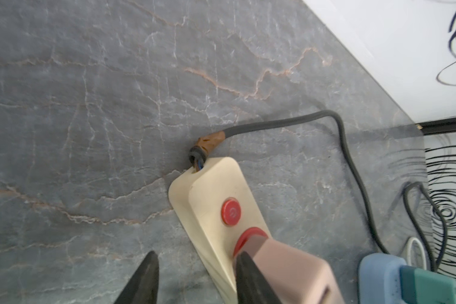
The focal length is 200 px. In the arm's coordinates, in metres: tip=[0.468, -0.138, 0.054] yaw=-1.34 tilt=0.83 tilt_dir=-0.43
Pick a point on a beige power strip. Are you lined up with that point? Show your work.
Beige power strip: pixel (199, 192)
Going straight down, the gripper lands at: (158, 234)
Gap right in the picture ≈ 0.013 m
Gap up in the picture ≈ 0.027 m
Picture right, in the arm's axes = (cos(yaw), sin(yaw)) = (cos(-1.34), sin(-1.34)) = (0.229, -0.973)
Picture up, in the arm's axes = (-sin(yaw), cos(yaw)) = (0.973, 0.229)
Move = gap right * picture right + gap up * picture up = 0.013 * (0.229, -0.973) + 0.027 * (0.973, 0.229) = (0.029, -0.006) m
Target = tip + move = (0.468, -0.138) + (0.029, -0.006) = (0.497, -0.144) m
Distance to move = sqrt(0.029^2 + (-0.006)^2) = 0.030 m
Lined up (within 0.02 m)? 0.030 >= 0.02, so no
